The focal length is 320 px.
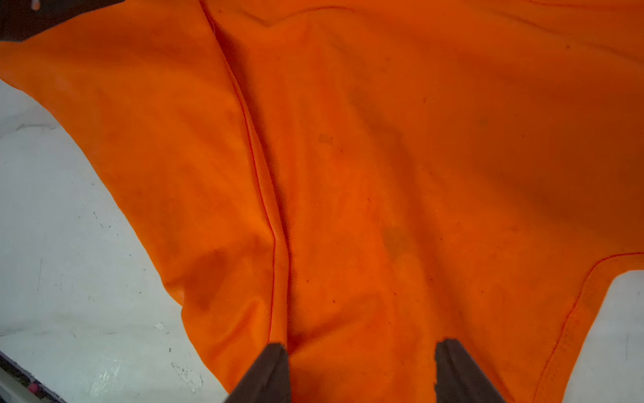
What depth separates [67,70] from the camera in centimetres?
26.9

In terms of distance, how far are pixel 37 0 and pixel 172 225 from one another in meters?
0.149

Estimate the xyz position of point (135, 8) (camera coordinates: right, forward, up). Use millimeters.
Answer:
(-141, 256, 138)

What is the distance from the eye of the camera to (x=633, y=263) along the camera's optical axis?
175 millimetres

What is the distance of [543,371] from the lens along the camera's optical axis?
0.634 feet

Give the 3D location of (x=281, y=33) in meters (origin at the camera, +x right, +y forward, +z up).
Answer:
(-0.030, 0.245, 0.121)

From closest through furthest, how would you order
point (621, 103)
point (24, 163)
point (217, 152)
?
point (621, 103)
point (217, 152)
point (24, 163)

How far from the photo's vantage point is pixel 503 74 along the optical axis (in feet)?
0.638

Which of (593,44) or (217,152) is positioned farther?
(217,152)

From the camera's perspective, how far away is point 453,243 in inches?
8.20

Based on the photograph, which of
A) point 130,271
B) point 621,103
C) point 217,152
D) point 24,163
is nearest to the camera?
point 621,103

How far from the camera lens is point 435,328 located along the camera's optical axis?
0.213 m

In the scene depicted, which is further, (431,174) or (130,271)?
(130,271)

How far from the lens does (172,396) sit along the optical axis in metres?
0.291

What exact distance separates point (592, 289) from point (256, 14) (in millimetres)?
294

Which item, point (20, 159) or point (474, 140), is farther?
point (20, 159)

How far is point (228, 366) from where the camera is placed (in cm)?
24.8

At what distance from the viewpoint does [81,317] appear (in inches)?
12.71

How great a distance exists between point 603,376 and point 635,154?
0.126 metres

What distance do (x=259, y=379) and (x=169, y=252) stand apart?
8.32 inches

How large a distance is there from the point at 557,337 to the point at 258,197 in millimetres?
217

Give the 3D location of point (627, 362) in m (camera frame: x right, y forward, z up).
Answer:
(0.183, 0.180, -0.090)

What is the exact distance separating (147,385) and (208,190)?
0.541ft
